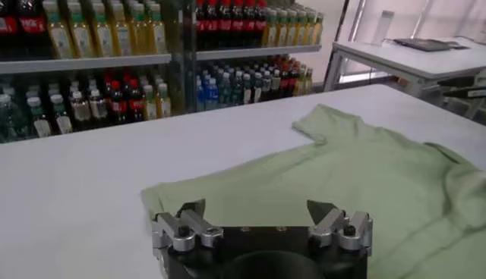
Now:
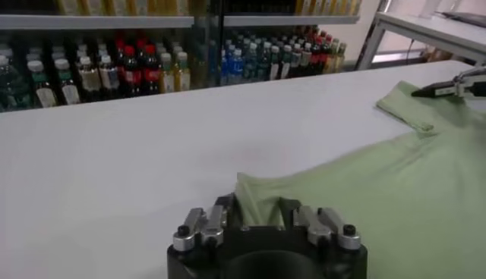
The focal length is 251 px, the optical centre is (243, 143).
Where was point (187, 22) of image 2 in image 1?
[165, 58]
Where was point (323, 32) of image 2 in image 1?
[292, 59]
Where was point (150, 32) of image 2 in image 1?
[135, 68]
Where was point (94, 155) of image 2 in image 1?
[79, 166]
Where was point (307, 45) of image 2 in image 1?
[276, 71]
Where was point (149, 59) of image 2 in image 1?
[133, 91]
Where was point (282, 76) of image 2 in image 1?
[255, 100]
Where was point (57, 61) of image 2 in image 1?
[52, 97]
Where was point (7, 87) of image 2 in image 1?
[8, 120]
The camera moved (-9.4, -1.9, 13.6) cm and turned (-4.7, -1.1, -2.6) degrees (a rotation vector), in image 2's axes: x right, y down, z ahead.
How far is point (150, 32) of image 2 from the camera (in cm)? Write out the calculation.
In image 1: (135, 68)
Lens distortion: small
Corrected for the turn = (135, 68) rotated by (4.7, 1.1, 2.6) degrees = (142, 41)
Parallax in y = 41 - 32 = 9 px, too small to triangulate
Estimated depth ~ 111.4 cm
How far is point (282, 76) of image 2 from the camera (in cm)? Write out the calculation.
In image 1: (255, 100)
Lens distortion: small
Corrected for the turn = (255, 100) rotated by (4.7, 1.1, 2.6) degrees = (263, 79)
Parallax in x = 263 - 282 = -19 px
Pixels from centre = 263 - 243 = 20 px
Depth = (focal length * move right - pixels from centre * move ahead) / parallax = (251 * (-9.4) - 20 * 13.6) / (-19) = (-2359.4 - 272) / (-19) = -2631.4 / (-19) = 138.5 cm
